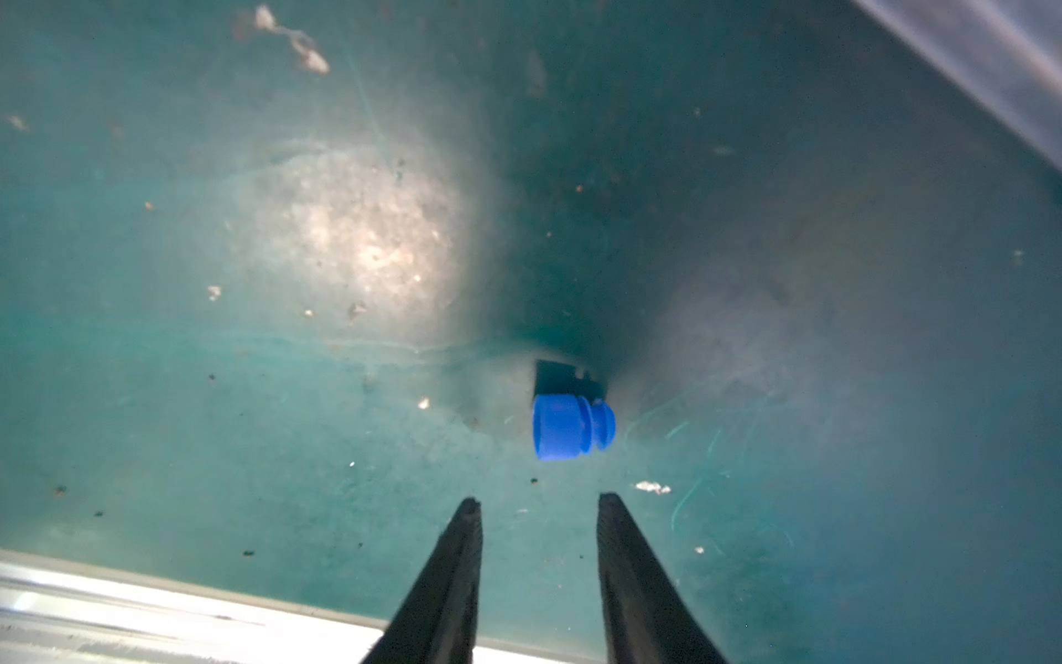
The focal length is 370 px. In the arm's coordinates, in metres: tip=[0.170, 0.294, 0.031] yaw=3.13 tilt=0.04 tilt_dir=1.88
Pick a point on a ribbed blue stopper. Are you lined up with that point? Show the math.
Ribbed blue stopper: at (572, 428)
Spot straight below the gripper: (532, 452)
Offset right in the picture ~ 0.010 m
Offset up in the picture ~ 0.021 m
Picture right, in the arm's axes = (cos(yaw), sin(yaw)) = (cos(3.13), sin(3.13)) = (-1.000, 0.012)
Picture up, in the arm's axes = (-sin(yaw), cos(yaw)) = (-0.012, -1.000)
Move = offset right * picture right + offset up * picture up = 0.010 * (-1.000, 0.012) + 0.021 * (-0.012, -1.000) = (-0.010, -0.021) m
Target = tip + move = (0.170, 0.294) + (-0.010, -0.021) = (0.160, 0.273) m
Distance to move = sqrt((-0.010)**2 + (-0.021)**2) = 0.023 m
Lined up (within 0.02 m)? 0.023 >= 0.02, so no
